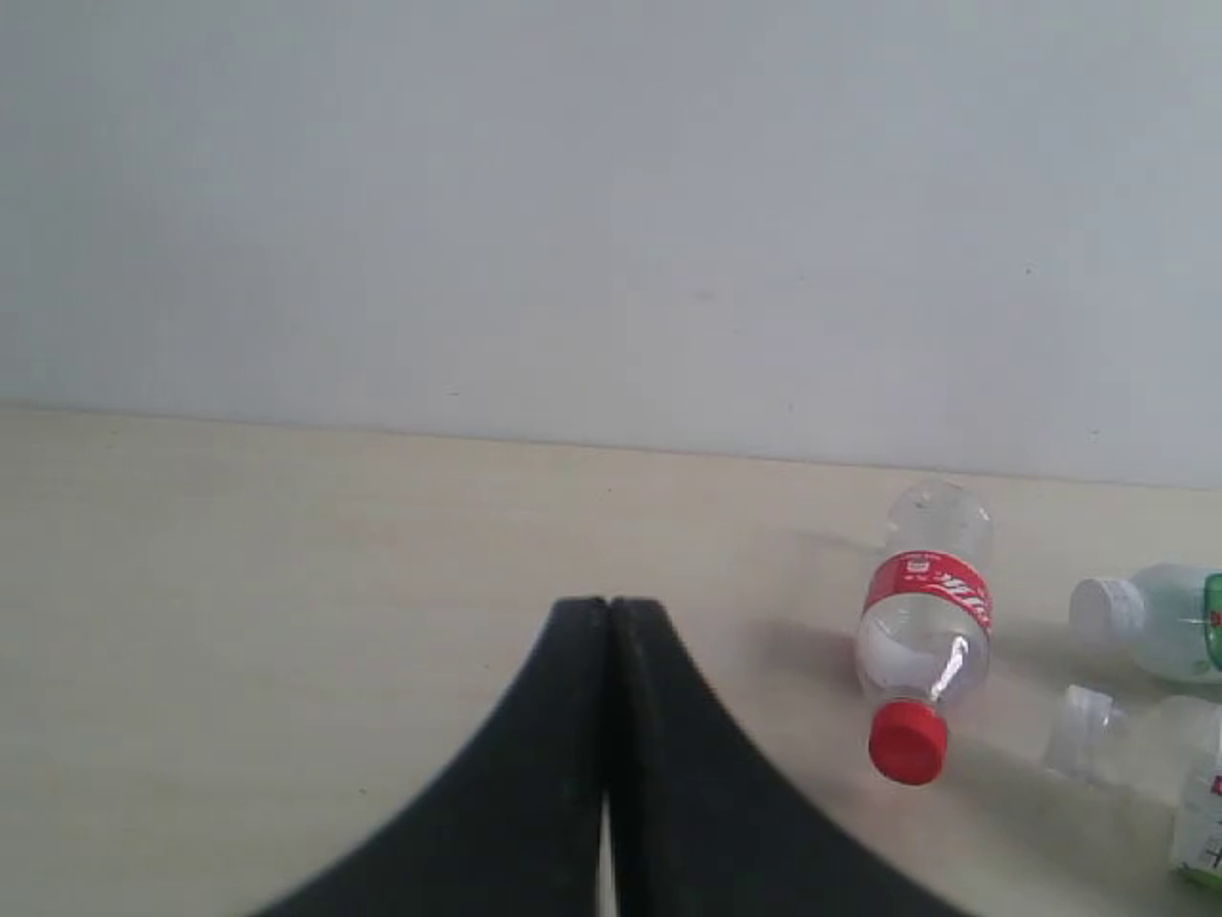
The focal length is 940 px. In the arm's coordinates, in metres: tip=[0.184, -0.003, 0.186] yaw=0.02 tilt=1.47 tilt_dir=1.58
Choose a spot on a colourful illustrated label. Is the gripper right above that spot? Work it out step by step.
Colourful illustrated label: at (1192, 788)
Spot straight below the gripper: below the picture
Gap right in the picture: about 0.293 m
Gap up in the picture: about 0.220 m
Picture right, in the arm's axes = (cos(yaw), sin(yaw)) = (cos(0.02), sin(0.02)) = (1.000, 0.020)
Picture up, in the arm's axes = (-sin(yaw), cos(yaw)) = (-0.020, 1.000)
Move = gap right * picture right + gap up * picture up = 0.293 * (1.000, 0.020) + 0.220 * (-0.020, 1.000) = (0.289, 0.226) m
New position = tip + move = (0.184, -0.003) + (0.289, 0.226) = (0.473, 0.223) m
Distance to move = sqrt(0.289^2 + 0.226^2) = 0.367 m
Lined up (within 0.02 m)? 0.367 >= 0.02, so no
